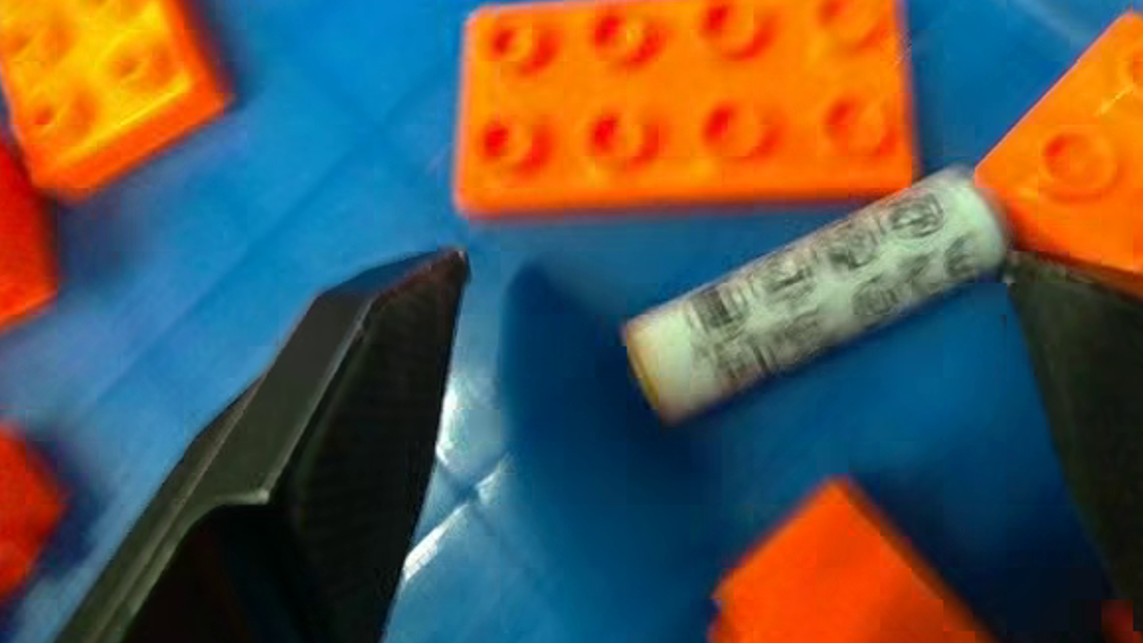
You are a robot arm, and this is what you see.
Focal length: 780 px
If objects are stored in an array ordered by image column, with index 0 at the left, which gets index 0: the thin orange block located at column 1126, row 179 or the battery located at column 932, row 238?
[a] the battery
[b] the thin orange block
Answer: a
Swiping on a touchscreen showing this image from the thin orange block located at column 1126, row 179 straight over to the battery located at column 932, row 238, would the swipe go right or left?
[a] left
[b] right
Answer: a
